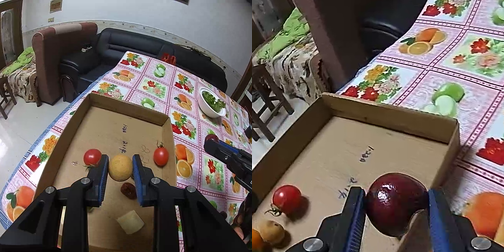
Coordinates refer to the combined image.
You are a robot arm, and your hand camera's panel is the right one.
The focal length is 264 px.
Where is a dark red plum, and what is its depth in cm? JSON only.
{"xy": [396, 209], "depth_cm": 10.9}
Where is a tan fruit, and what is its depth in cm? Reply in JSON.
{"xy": [272, 230], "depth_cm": 23.3}
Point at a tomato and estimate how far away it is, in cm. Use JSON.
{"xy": [286, 196], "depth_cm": 25.5}
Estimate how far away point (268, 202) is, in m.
0.291
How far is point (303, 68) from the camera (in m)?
1.629
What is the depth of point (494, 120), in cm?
28.5
